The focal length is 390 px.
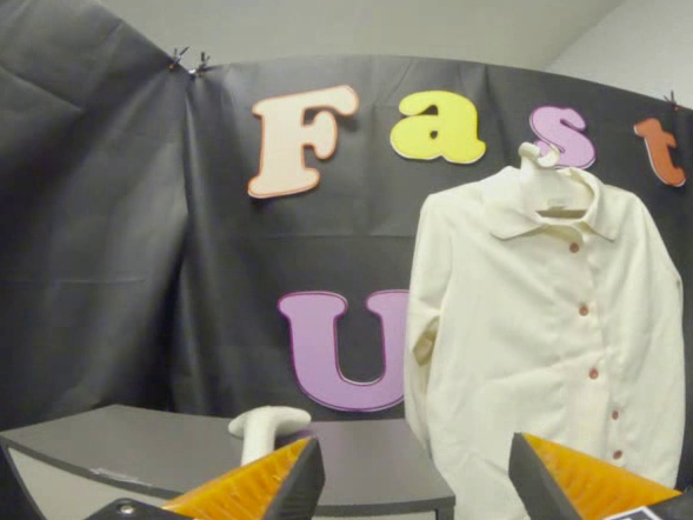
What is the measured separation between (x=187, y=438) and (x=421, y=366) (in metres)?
0.350

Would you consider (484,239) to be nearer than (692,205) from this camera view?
Yes

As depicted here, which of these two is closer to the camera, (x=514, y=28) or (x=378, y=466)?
(x=378, y=466)

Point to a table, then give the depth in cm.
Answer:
(175, 450), 41.0 cm

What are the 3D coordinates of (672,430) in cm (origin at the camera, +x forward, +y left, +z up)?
(36.7, -47.5, -29.6)

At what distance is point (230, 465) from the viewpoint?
0.376 m

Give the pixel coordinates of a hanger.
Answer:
(552, 178)

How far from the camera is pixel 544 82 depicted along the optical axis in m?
0.946

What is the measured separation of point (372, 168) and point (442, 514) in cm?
77.6

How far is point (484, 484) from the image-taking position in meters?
0.374

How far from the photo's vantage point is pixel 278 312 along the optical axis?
83.2 centimetres

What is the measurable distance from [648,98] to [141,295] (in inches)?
64.81

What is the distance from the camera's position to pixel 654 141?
87.5 centimetres

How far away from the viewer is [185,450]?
1.351 feet

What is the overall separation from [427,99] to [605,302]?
732 mm

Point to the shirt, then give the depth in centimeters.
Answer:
(550, 354), 43.2 centimeters

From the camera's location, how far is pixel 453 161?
856mm

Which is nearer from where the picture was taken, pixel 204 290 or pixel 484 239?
pixel 484 239

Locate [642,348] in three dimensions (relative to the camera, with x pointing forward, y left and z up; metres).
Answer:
(0.426, -0.426, -0.148)

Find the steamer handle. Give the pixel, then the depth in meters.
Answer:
(266, 425), 0.406 meters

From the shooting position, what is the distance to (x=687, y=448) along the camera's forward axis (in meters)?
0.659
